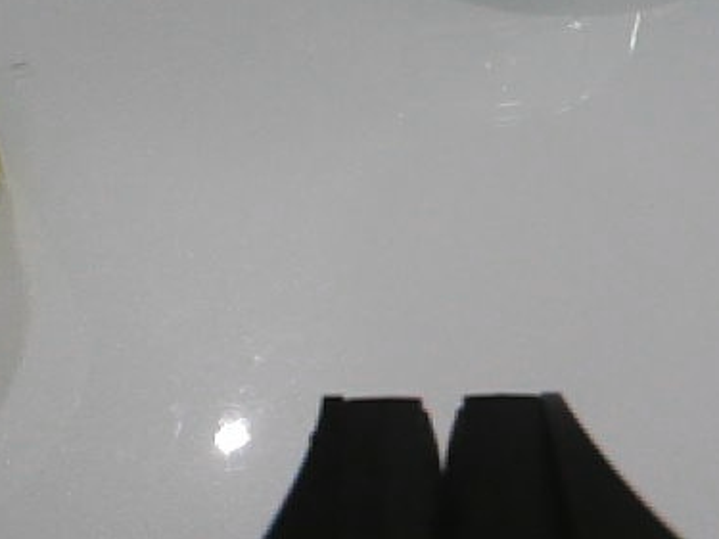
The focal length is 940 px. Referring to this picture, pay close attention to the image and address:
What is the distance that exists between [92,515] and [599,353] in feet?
0.617

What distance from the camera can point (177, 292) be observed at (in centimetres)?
40.1

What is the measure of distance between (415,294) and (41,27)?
0.304 m

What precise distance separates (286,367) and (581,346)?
0.112m

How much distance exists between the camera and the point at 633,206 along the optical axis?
1.300 feet

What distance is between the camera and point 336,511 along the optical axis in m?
0.087

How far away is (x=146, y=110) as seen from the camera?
48.6 centimetres

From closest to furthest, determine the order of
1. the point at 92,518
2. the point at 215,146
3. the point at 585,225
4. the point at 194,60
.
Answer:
1. the point at 92,518
2. the point at 585,225
3. the point at 215,146
4. the point at 194,60

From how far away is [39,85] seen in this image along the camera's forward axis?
51.2 centimetres

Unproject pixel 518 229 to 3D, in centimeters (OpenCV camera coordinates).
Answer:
(6.7, -1.7, 39.4)

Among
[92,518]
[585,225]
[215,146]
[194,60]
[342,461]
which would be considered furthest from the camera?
[194,60]

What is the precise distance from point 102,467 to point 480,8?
0.310 m

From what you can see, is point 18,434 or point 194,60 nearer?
point 18,434

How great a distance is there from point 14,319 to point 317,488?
34.1 cm

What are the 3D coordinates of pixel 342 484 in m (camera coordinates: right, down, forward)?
(-0.002, 0.020, 0.092)

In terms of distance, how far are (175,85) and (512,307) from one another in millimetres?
231

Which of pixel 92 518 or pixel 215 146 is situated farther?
pixel 215 146

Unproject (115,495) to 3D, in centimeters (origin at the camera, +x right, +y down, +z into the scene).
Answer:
(-8.4, 7.8, 34.4)

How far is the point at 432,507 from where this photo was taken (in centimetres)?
9.1

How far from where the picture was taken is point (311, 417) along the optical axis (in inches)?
13.82

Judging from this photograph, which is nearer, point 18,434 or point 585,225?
point 18,434

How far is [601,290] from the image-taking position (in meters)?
0.368

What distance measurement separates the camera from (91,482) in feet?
1.145
